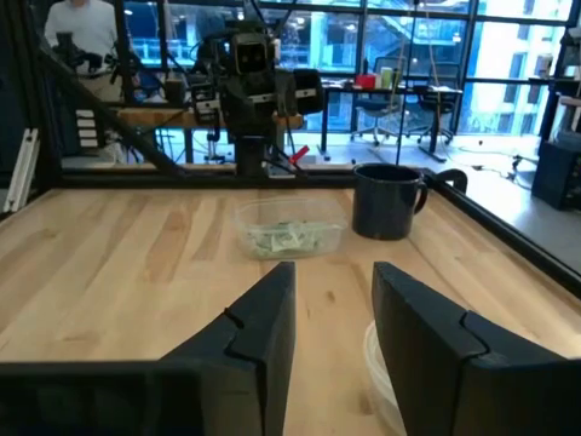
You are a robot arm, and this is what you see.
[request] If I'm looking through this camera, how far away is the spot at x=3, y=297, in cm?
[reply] That's 40.5 cm.
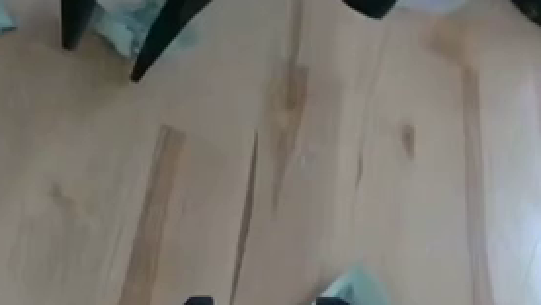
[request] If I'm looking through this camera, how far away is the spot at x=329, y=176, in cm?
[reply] That's 30.6 cm.
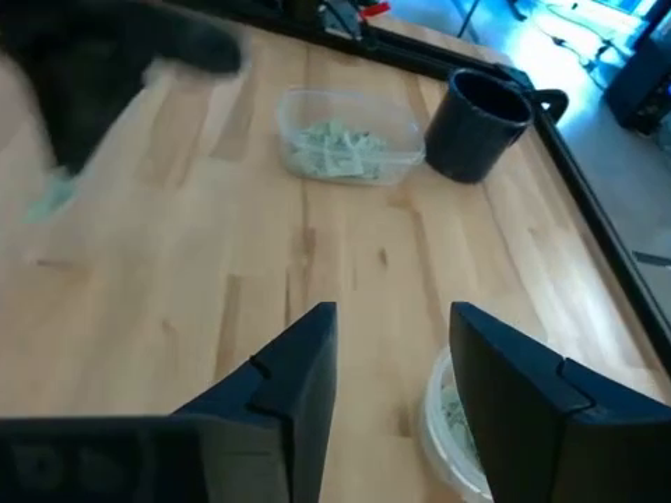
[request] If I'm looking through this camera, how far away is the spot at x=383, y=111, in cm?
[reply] That's 54.7 cm.
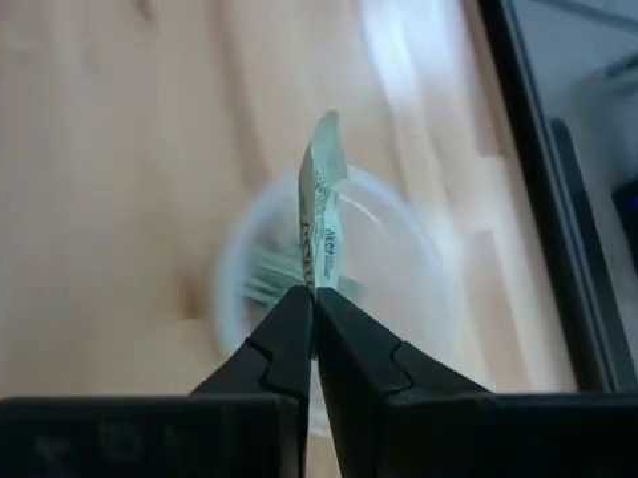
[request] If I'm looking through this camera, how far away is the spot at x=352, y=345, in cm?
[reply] That's 7.5 cm.
